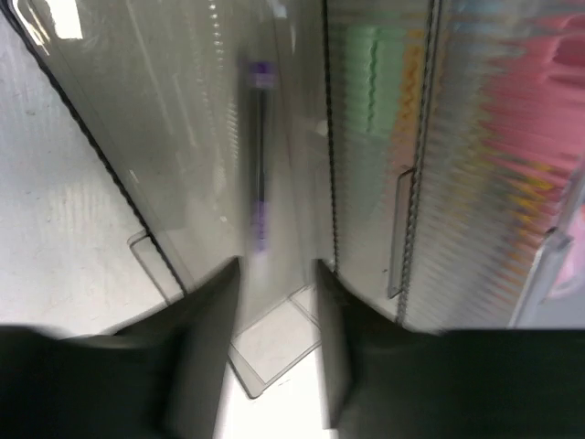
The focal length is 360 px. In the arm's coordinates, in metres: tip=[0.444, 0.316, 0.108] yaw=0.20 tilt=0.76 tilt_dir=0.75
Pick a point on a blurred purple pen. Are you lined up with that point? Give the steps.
Blurred purple pen: pixel (259, 182)
Where the gripper would land, going straight down: (193, 198)
Gap right in the image ≈ 0.043 m
Gap up in the image ≈ -0.001 m
Image right, in the arm's axes = (cos(yaw), sin(yaw)) = (cos(0.20), sin(0.20)) = (0.980, 0.199)
Image up, in the arm's axes = (-sin(yaw), cos(yaw)) = (-0.199, 0.980)
Move = gap right · image right + gap up · image up = 0.043 · (0.980, 0.199) + (-0.001) · (-0.199, 0.980) = (0.042, 0.008) m
Target = tip + move = (0.444, 0.316) + (0.042, 0.008) = (0.486, 0.324) m
Distance to move = √(0.042² + 0.008²) = 0.043 m
Lined up (within 0.02 m)? 0.043 ≥ 0.02, so no
